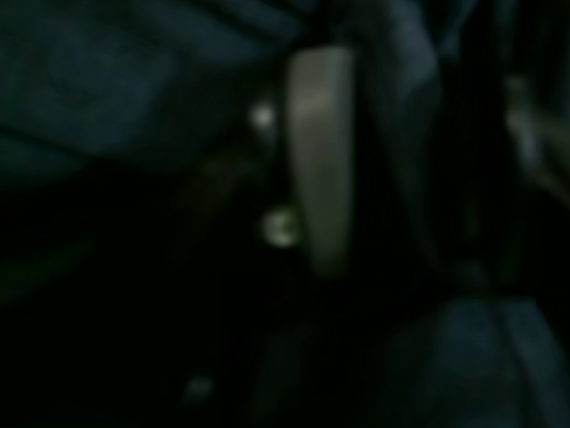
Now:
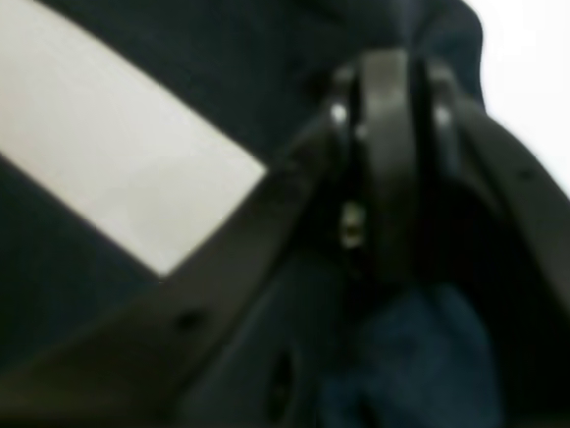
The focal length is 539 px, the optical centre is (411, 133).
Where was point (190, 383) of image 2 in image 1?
on the gripper
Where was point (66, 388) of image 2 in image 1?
on the gripper
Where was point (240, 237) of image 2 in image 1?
on the gripper
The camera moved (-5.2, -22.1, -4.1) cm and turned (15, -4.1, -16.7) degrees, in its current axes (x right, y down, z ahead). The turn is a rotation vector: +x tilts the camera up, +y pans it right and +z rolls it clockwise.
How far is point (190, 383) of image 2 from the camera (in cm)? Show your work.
In image 1: it moves with the camera, so can't triangulate
Depth by eye ≈ 4.8 cm
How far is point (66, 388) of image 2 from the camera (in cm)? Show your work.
In image 1: it moves with the camera, so can't triangulate
Depth by eye ≈ 4.7 cm
